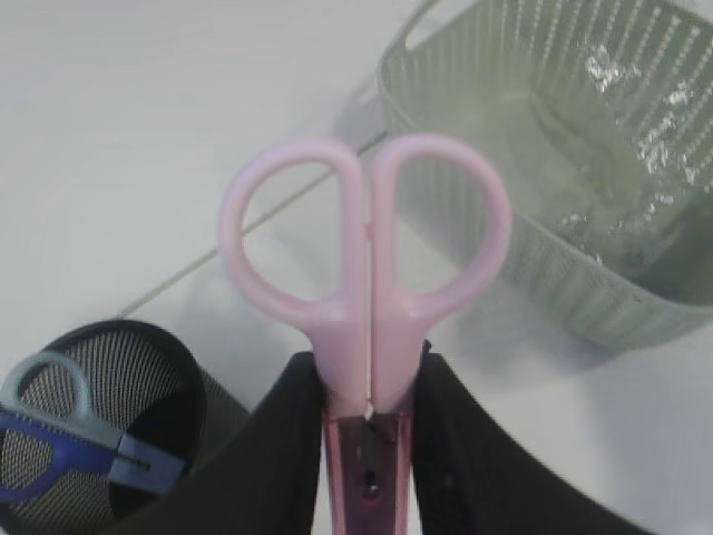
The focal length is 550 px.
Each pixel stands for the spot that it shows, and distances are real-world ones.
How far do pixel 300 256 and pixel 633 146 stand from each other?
214 mm

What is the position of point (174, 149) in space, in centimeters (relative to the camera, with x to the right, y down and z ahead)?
(-13.4, -7.2, 40.2)

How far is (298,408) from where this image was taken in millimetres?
92

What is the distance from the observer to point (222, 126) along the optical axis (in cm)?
40.9

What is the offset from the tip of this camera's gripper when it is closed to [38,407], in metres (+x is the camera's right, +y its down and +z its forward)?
(-0.123, 0.028, 0.089)

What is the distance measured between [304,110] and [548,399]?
0.26m

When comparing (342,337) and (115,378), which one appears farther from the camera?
(115,378)

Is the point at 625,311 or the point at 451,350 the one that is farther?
the point at 451,350

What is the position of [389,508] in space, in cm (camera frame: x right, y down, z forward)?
(0.7, 5.4, 11.5)

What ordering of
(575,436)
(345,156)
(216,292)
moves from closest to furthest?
(345,156) < (575,436) < (216,292)

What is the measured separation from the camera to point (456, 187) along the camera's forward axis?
273mm

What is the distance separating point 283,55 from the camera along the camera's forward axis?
1.441 feet

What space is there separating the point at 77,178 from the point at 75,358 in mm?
214

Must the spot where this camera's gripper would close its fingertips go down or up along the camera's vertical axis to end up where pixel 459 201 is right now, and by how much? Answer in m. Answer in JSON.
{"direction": "up", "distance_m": 0.056}

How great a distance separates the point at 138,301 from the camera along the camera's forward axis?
34.4 centimetres

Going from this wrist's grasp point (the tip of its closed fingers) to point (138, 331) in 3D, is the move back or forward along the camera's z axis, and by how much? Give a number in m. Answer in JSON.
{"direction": "forward", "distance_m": 0.102}

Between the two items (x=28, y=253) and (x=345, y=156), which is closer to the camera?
(x=345, y=156)

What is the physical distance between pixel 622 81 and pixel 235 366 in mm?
284

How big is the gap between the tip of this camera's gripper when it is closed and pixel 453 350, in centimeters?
19.9

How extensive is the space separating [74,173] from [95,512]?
0.825 feet

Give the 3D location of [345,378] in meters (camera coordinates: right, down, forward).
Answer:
(-0.002, 0.025, 0.105)

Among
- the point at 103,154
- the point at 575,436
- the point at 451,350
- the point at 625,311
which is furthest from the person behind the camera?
the point at 103,154

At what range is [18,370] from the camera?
205 millimetres

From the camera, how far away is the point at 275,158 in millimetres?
106

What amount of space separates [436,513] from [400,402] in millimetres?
22

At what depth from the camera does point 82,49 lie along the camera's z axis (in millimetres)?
462

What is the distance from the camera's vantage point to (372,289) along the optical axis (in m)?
0.10
